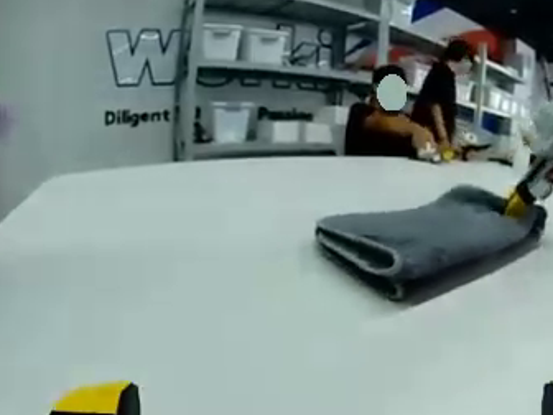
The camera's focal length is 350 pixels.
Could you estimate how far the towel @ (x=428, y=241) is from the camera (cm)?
31.7
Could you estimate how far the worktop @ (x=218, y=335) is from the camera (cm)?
23.5
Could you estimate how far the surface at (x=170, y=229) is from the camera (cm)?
45.9
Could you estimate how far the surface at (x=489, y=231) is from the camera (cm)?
36.7
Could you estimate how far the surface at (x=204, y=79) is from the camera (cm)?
268.0
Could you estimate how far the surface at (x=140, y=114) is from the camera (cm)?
252.1
